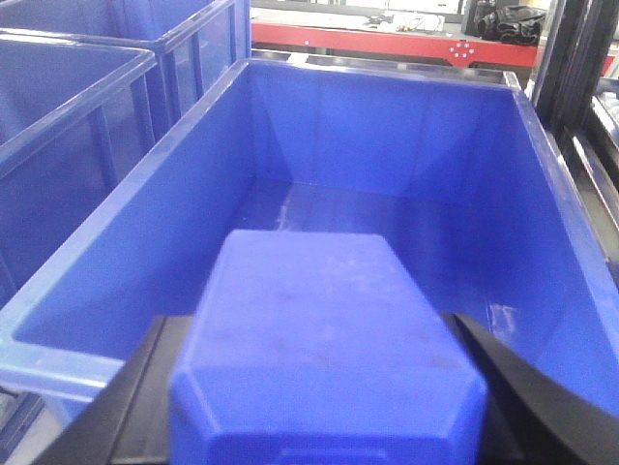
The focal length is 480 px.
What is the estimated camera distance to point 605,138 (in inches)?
32.53

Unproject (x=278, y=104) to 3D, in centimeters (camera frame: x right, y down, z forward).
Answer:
(-4.2, -14.7, 62.2)

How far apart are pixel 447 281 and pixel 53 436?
0.400 metres

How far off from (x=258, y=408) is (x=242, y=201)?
580 millimetres

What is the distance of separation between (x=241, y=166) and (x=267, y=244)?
1.702 ft

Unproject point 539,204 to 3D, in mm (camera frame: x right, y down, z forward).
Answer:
(199, -9, 413)

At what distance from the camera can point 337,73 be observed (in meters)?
0.587

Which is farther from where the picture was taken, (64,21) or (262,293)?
(64,21)

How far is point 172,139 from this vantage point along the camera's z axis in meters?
0.430

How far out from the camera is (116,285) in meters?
0.346

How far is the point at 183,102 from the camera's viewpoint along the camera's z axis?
729mm

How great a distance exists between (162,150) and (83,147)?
0.136m

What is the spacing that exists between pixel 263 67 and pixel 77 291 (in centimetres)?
38.8

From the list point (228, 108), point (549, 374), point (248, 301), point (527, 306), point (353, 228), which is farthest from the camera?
point (353, 228)

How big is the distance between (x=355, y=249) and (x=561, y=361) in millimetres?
287

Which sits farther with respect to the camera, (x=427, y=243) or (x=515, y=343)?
(x=427, y=243)

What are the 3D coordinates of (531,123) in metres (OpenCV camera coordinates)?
(0.229, -0.095, 0.490)

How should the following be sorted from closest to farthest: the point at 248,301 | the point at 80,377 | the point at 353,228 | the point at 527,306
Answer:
the point at 248,301
the point at 80,377
the point at 527,306
the point at 353,228

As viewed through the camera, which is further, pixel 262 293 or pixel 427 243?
pixel 427 243

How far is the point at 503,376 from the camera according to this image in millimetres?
82

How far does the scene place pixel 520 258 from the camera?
43.5 centimetres

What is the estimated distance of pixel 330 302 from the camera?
0.084 m

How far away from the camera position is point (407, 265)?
54.9 cm
